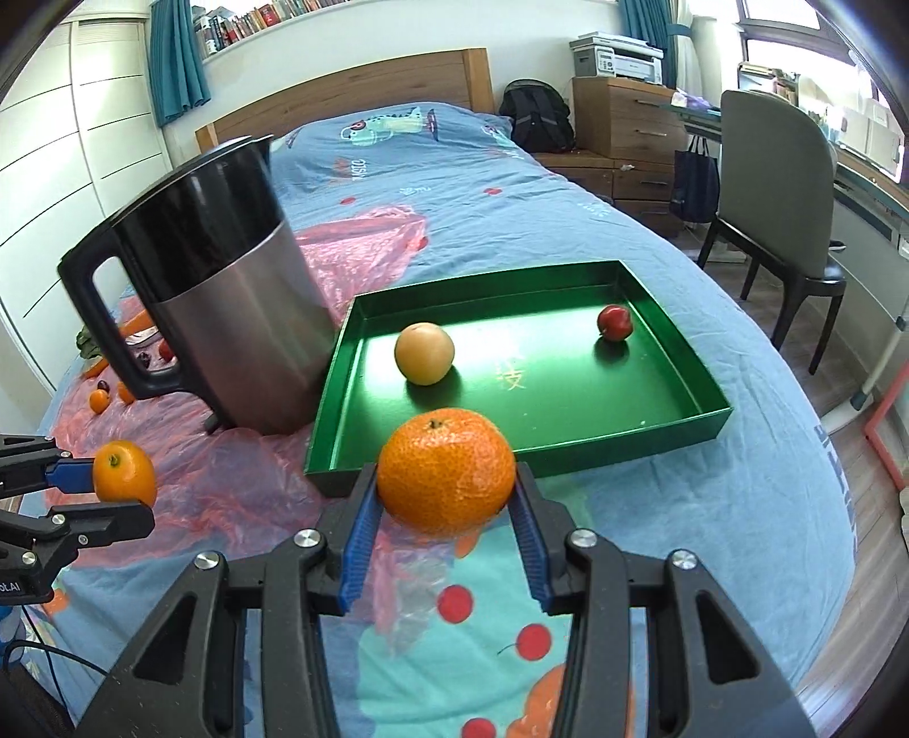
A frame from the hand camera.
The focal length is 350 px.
Always grabbing the rightmost remaining item in view, which of the small red fruit at (x=615, y=322) or the pale yellow fruit at (x=425, y=353) gets picked second?
the pale yellow fruit

If this photo were turned upside down, would the kettle show up to the left or right of the pale yellow fruit at (x=425, y=353)?
right

Of the kettle or the mandarin at (x=446, y=469), which would a right-moving sweep hit last?
the mandarin

Would the green tray at (x=671, y=432) be on the right or left hand side of a person facing the camera head-on?
left

A curtain is lowered over the photo from its top edge. Which of the kettle or the mandarin at (x=446, y=469) gets covered first?
the kettle

In the horizontal range covered by the small red fruit at (x=615, y=322) and the mandarin at (x=446, y=469), is the mandarin at (x=446, y=469) at the left or right end?
left

